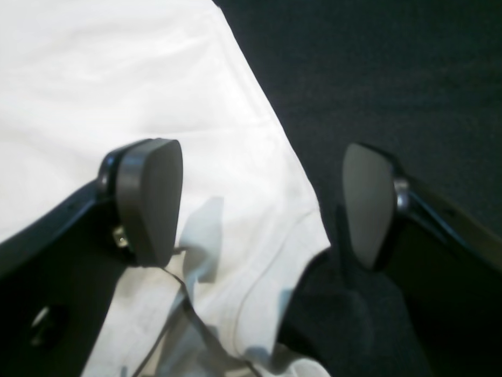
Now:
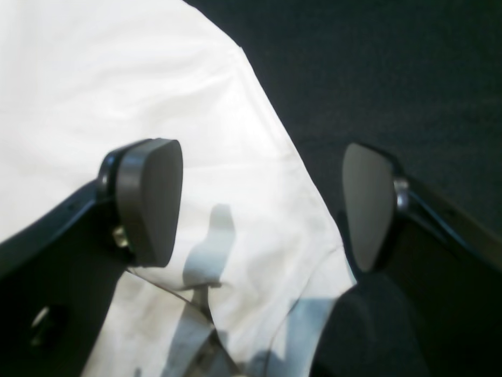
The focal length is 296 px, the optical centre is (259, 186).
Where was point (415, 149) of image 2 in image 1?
[396, 114]
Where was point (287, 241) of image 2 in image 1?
[263, 206]
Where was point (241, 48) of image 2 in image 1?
[219, 8]
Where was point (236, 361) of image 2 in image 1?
[207, 324]
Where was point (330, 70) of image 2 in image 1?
[312, 34]
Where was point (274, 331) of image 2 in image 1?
[245, 295]
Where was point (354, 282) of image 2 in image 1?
[328, 244]
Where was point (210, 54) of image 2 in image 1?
[189, 17]
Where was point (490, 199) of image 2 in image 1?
[471, 165]
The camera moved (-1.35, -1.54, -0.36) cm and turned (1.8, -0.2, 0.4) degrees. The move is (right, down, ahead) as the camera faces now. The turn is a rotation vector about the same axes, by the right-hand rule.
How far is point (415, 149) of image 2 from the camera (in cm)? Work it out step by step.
In image 1: (396, 114)
Lens distortion: small
Corrected for the turn = (396, 114) rotated by (-1.8, 0.2, -0.4) degrees = (396, 123)
Parallax in y = 123 - 149 = -26 px
Pixels from centre = 123 - 186 = -63 px
Depth = (focal length * move down - pixels from centre * move ahead) / parallax = (296 * (-1.54) - (-63) * (-0.36)) / (-26) = (-455.84 - 22.68) / (-26) = -478.52 / (-26) = 18.4 cm
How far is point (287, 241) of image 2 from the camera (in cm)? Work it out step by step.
In image 1: (263, 206)
Lens distortion: small
Corrected for the turn = (263, 206) rotated by (-1.8, 0.2, -0.4) degrees = (264, 215)
Parallax in y = 215 - 241 = -26 px
Pixels from centre = 215 - 186 = 29 px
Depth = (focal length * move down - pixels from centre * move ahead) / parallax = (296 * (-1.54) - 29 * (-0.36)) / (-26) = (-455.84 - (-10.44)) / (-26) = -445.4 / (-26) = 17.1 cm
